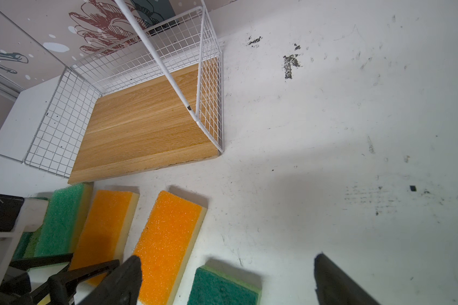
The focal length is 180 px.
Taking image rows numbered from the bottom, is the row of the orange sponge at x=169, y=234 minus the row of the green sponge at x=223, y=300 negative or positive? positive
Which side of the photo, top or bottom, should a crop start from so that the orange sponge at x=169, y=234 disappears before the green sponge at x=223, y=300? top
